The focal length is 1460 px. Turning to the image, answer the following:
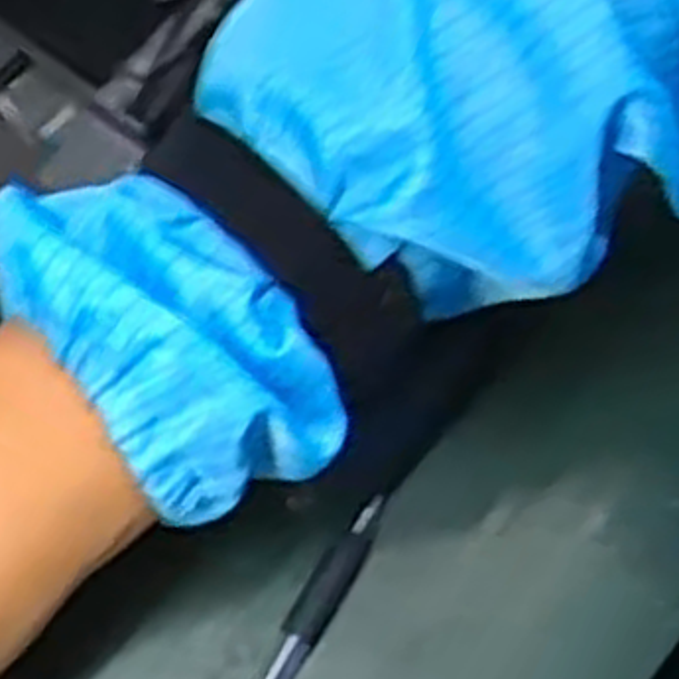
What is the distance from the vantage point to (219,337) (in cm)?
34.4

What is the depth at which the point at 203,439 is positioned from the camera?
349mm

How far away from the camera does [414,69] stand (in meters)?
0.348

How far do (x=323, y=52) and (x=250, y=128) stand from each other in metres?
0.025

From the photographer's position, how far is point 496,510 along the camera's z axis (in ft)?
1.453

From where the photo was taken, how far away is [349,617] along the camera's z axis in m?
0.430

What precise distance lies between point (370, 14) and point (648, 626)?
0.200 metres

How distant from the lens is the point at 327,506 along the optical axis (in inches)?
17.20

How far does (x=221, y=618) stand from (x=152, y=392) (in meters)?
0.113

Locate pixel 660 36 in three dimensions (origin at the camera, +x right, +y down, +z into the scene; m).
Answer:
(0.074, -0.070, 0.357)

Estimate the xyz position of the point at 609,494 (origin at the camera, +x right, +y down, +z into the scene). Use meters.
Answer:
(0.082, 0.048, 0.450)

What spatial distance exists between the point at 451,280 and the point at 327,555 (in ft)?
0.333

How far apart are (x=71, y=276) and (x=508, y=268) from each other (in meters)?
0.107

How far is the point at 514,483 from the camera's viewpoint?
445mm

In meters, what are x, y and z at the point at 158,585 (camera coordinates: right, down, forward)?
(-0.055, 0.074, 0.434)

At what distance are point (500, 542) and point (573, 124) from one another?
14.6 centimetres

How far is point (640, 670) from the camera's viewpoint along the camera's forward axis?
17.19 inches

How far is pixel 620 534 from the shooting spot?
447 millimetres
